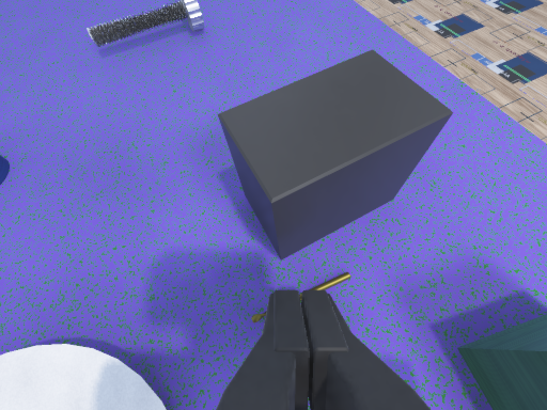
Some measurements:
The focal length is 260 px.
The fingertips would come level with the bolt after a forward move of 178 mm.
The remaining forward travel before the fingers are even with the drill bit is 34 mm.
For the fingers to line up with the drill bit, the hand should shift 14 mm right.
